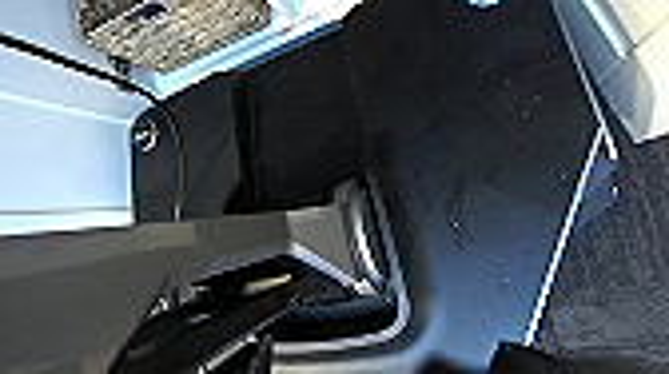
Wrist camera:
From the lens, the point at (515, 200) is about 35.4 cm away.
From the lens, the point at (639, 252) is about 55.3 cm away.
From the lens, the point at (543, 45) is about 36.4 cm away.
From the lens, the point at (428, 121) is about 40.2 cm away.
